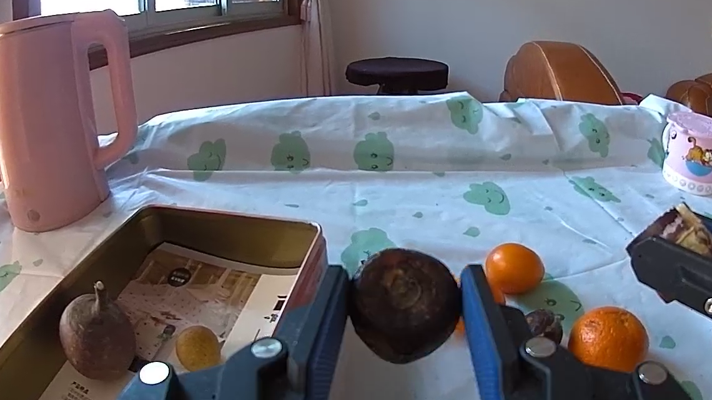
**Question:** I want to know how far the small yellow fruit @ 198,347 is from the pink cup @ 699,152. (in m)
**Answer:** 0.514m.

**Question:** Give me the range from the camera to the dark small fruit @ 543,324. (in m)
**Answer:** 0.177m.

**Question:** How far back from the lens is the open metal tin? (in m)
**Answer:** 0.241m.

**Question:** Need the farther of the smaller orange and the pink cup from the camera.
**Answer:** The pink cup.

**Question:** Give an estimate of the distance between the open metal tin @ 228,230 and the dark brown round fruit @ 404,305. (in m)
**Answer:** 0.179m.

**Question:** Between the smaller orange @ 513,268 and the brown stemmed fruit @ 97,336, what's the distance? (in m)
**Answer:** 0.247m.

